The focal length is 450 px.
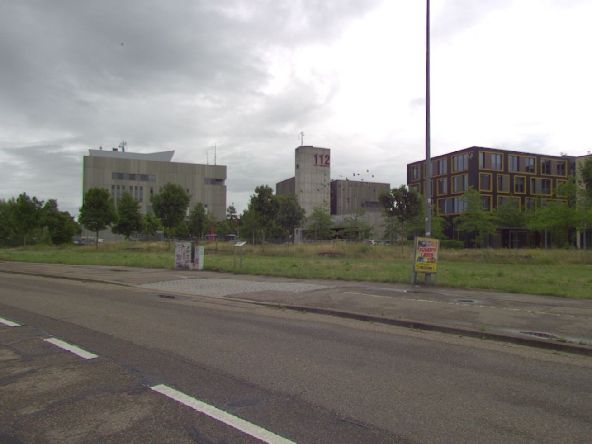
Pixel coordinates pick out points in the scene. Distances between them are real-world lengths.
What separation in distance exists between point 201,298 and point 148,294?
7.04ft

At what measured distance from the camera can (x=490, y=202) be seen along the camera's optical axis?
71.0 m

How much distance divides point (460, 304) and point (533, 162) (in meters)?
77.3

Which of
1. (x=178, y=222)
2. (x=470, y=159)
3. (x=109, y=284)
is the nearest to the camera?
(x=109, y=284)

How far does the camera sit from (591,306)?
25.8 feet

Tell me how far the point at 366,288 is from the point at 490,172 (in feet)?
221

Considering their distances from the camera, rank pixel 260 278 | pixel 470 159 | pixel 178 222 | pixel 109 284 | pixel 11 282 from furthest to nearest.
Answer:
pixel 470 159 > pixel 178 222 > pixel 11 282 > pixel 260 278 > pixel 109 284

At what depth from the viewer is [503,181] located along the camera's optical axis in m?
72.3

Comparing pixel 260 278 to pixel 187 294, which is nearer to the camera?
pixel 187 294

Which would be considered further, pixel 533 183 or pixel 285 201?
pixel 533 183

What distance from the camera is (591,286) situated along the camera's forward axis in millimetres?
11495

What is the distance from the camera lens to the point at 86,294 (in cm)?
1265

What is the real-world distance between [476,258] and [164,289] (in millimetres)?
17484

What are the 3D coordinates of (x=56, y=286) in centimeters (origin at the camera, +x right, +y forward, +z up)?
(-784, 1516, -206)

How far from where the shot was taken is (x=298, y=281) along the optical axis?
14.4 metres

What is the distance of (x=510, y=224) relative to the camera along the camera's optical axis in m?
56.5

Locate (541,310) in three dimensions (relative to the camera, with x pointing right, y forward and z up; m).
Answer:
(4.13, 7.41, -1.45)

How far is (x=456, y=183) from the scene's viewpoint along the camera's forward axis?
241 feet

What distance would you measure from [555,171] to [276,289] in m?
79.5

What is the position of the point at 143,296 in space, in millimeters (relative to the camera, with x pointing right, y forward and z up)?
(-3926, 11816, -1873)

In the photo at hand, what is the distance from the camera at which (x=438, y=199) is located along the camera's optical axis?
77768 mm

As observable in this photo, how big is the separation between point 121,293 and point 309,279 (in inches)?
221

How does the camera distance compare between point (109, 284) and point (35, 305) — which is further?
point (109, 284)
